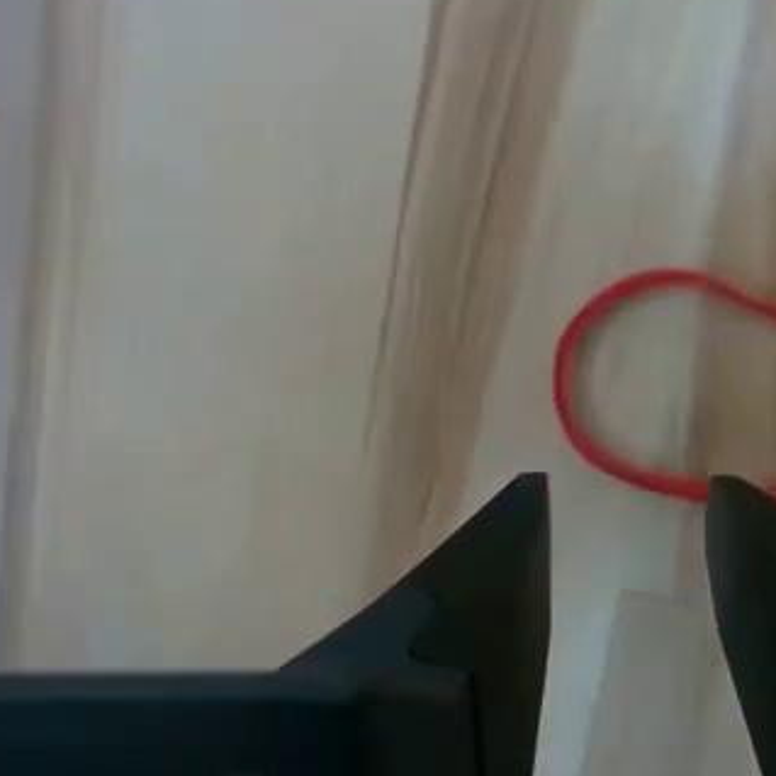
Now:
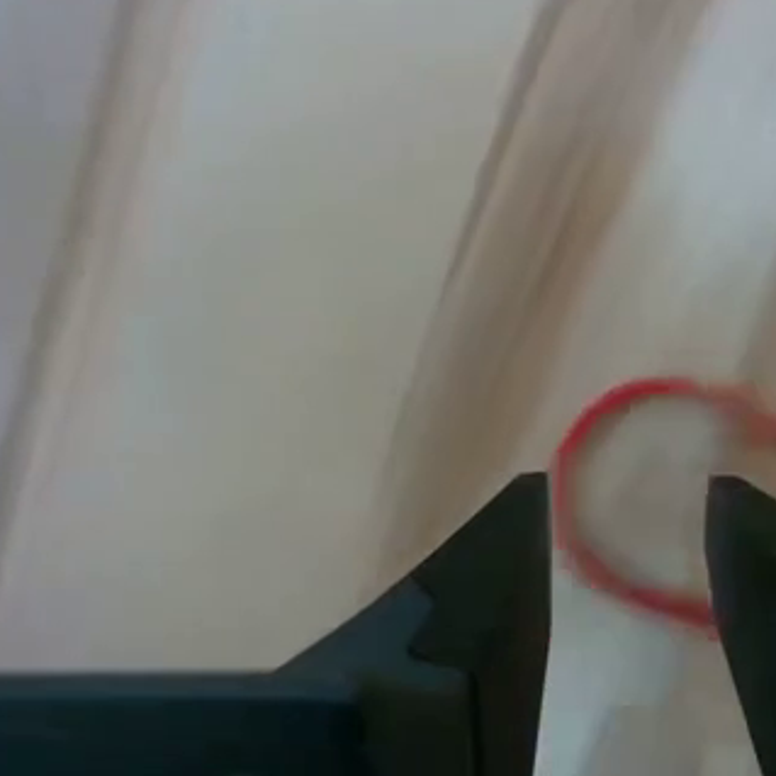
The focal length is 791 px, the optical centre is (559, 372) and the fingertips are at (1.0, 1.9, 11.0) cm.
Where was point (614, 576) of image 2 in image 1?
[617, 463]
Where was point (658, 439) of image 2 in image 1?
[643, 329]
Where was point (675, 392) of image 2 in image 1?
[653, 285]
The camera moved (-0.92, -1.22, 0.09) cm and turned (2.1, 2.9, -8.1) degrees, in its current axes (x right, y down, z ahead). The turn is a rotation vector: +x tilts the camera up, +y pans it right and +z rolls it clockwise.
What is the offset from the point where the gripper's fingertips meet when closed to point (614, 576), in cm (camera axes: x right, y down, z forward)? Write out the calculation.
Match in image 1: (617, 463)
Lens distortion: small
Without the rotation = (617, 463) rotated by (-2.1, -2.9, 8.1) degrees = (562, 497)
Disparity in y = 497 - 576 = -79 px
Pixels from centre = 497 - 372 = 125 px
Depth = (focal length * move down - pixels from centre * move ahead) / disparity = (791 * (-1.22) - 125 * 0.09) / (-79) = (-965.02 - 11.25) / (-79) = -976.27 / (-79) = 12.4 cm
Right of the camera = (x - centre x) * depth / focal length = (614 - 559) * 12.4 / 791 = 0.9 cm
Down from the camera = (y - centre y) * depth / focal length = (576 - 372) * 12.4 / 791 = 3.2 cm
From the fingertips = (right, down, depth) - fingertips = (0.9, 3.2, 12.4) - (1.0, 1.9, 11.0) = (-0.1, 1.3, 1.4) cm
Between the fingers? maybe
